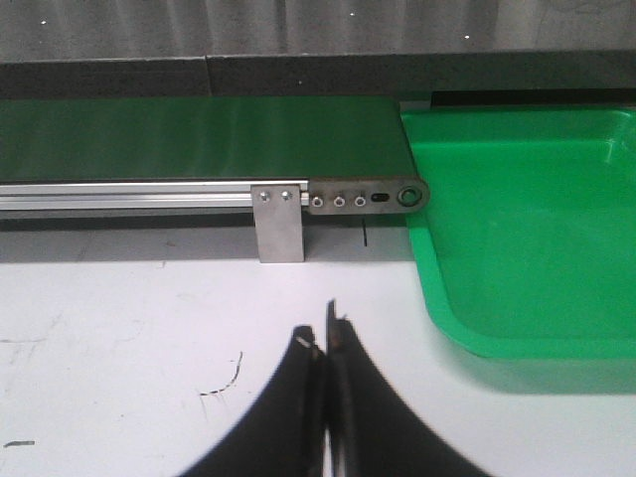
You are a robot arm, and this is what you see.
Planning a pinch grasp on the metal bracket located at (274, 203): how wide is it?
about 0.032m
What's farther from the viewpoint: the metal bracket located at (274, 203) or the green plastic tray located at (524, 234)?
the green plastic tray
